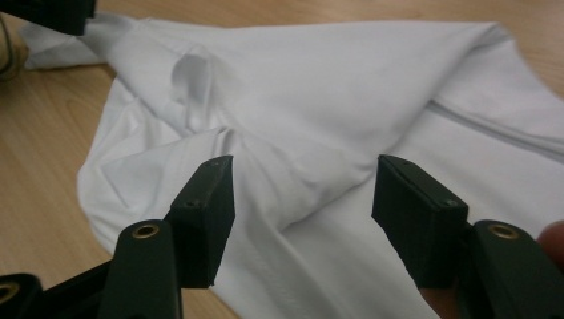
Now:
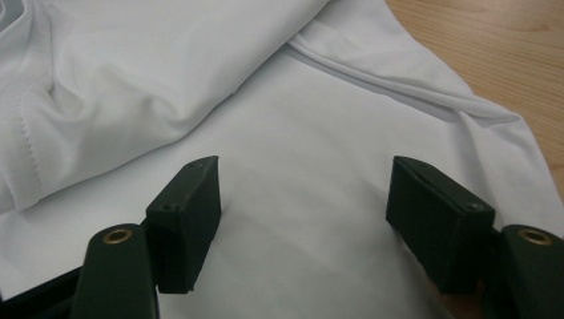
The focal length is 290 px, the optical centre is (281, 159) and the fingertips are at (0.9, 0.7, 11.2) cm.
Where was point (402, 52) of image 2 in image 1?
[547, 109]
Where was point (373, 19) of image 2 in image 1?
[510, 74]
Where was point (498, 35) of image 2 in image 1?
out of view
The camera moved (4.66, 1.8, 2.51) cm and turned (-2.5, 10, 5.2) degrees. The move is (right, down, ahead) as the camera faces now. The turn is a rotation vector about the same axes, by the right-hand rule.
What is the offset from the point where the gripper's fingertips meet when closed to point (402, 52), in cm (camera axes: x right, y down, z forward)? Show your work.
Match in image 1: (547, 109)
Lens distortion: small
With the camera's turn undone = (547, 109) rotated by (2.5, -10, -5.2) degrees = (463, 84)
Disparity in x = 463 - 402 = 61 px
Pixels from centre = 463 - 281 = 182 px
Depth = (focal length × move right - pixels from centre × move ahead) / disparity = (290 × 4.66 - 182 × 2.51) / 61 = (1351.4 - 456.82) / 61 = 894.58 / 61 = 14.7 cm
Right of the camera = (x - centre x) × depth / focal length = (402 - 281) × 14.7 / 290 = 6.1 cm
Down from the camera = (y - centre y) × depth / focal length = (52 - 159) × 14.7 / 290 = -5.4 cm
Offset = (right, down, depth) - fingertips = (6.1, -5.4, 14.7) - (0.9, 0.7, 11.2) = (5.2, -6.1, 3.5) cm
Would closing now pinch that exact spot? no
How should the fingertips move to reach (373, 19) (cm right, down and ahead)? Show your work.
Match in image 1: (510, 74)
Lens distortion: small
With the camera's turn undone = (510, 74) rotated by (2.5, -10, -5.2) degrees = (432, 54)
Disparity in x = 432 - 373 = 59 px
Pixels from centre = 432 - 281 = 151 px
Depth = (focal length × move right - pixels from centre × move ahead) / disparity = (290 × 4.66 - 151 × 2.51) / 59 = (1351.4 - 379.01) / 59 = 972.39 / 59 = 16.5 cm
Right of the camera = (x - centre x) × depth / focal length = (373 - 281) × 16.5 / 290 = 5.2 cm
Down from the camera = (y - centre y) × depth / focal length = (19 - 159) × 16.5 / 290 = -8.0 cm
Offset = (right, down, depth) - fingertips = (5.2, -8.0, 16.5) - (0.9, 0.7, 11.2) = (4.3, -8.7, 5.3) cm
Would closing now pinch that exact spot? no
